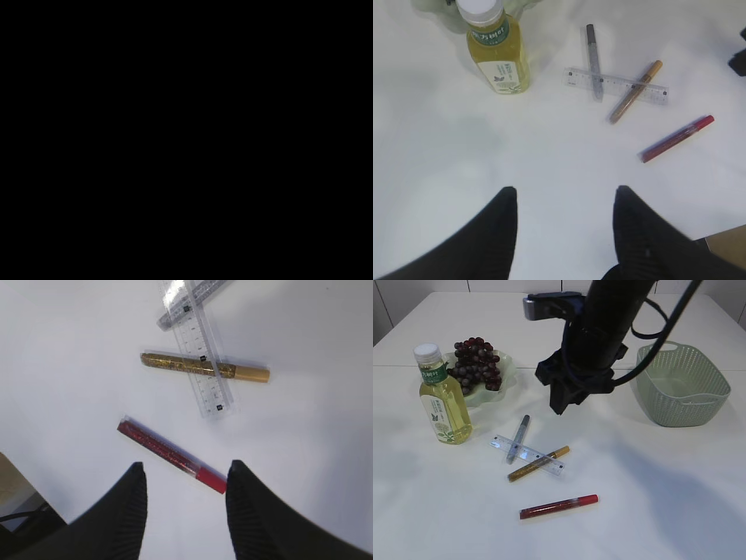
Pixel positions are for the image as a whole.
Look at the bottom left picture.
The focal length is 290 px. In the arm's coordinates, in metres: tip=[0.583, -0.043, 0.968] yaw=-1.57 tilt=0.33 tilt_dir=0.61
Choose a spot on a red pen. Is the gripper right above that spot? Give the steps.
Red pen: pixel (172, 454)
Going straight down, the gripper lands at: (214, 407)
Error right in the picture: about -0.042 m
Error up in the picture: about -0.049 m
Picture right, in the arm's axes = (cos(yaw), sin(yaw)) = (cos(-1.57), sin(-1.57)) = (0.001, -1.000)
Picture up, in the arm's axes = (-sin(yaw), cos(yaw)) = (1.000, 0.001)
Move = error right * picture right + error up * picture up = -0.042 * (0.001, -1.000) + (-0.049) * (1.000, 0.001) = (-0.049, 0.042) m
Target = tip + move = (0.583, -0.043) + (-0.049, 0.042) = (0.534, -0.001) m
Length of the move = sqrt((-0.049)^2 + 0.042^2) = 0.065 m
Lined up (within 0.02 m)? 0.065 >= 0.02, so no
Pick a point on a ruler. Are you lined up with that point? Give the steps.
Ruler: pixel (198, 344)
Going straight down, the gripper lands at: (214, 407)
Error right in the picture: about -0.018 m
Error up in the picture: about 0.062 m
Picture right, in the arm's axes = (cos(yaw), sin(yaw)) = (cos(-1.57), sin(-1.57)) = (0.001, -1.000)
Picture up, in the arm's axes = (-sin(yaw), cos(yaw)) = (1.000, 0.001)
Move = error right * picture right + error up * picture up = -0.018 * (0.001, -1.000) + 0.062 * (1.000, 0.001) = (0.062, 0.018) m
Target = tip + move = (0.583, -0.043) + (0.062, 0.018) = (0.645, -0.025) m
Length of the move = sqrt(0.062^2 + 0.018^2) = 0.065 m
Lined up (within 0.02 m)? 0.065 >= 0.02, so no
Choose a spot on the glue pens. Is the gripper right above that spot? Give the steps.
Glue pens: pixel (204, 367)
Going straight down, the gripper lands at: (214, 407)
Error right in the picture: about -0.011 m
Error up in the picture: about 0.040 m
Picture right, in the arm's axes = (cos(yaw), sin(yaw)) = (cos(-1.57), sin(-1.57)) = (0.001, -1.000)
Picture up, in the arm's axes = (-sin(yaw), cos(yaw)) = (1.000, 0.001)
Move = error right * picture right + error up * picture up = -0.011 * (0.001, -1.000) + 0.040 * (1.000, 0.001) = (0.040, 0.011) m
Target = tip + move = (0.583, -0.043) + (0.040, 0.011) = (0.623, -0.032) m
Length of the move = sqrt(0.040^2 + 0.011^2) = 0.041 m
Lined up (within 0.02 m)? 0.041 >= 0.02, so no
